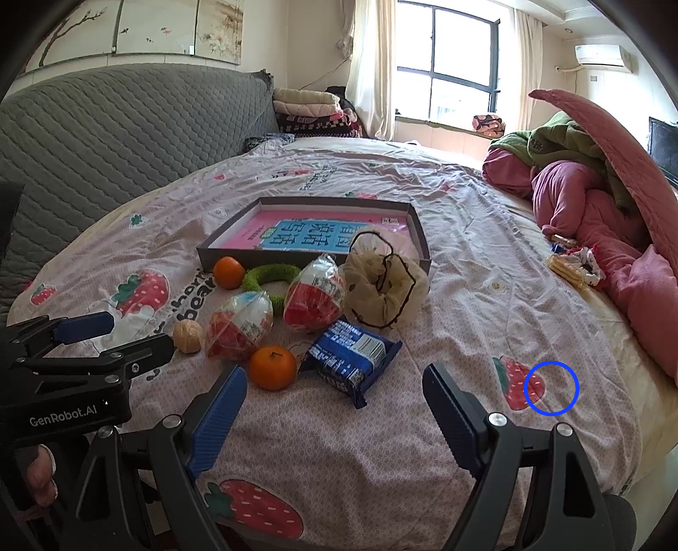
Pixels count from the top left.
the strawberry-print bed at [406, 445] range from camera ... 0.155 meters
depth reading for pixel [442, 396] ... 0.088 meters
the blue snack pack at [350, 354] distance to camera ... 0.196 meters
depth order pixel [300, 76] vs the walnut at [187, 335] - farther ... pixel [300, 76]
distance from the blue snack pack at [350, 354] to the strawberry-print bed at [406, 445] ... 0.081 meters
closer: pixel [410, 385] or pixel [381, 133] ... pixel [410, 385]
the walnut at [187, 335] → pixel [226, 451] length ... 0.114 meters
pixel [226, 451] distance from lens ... 0.151 meters
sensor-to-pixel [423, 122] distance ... 2.303 meters
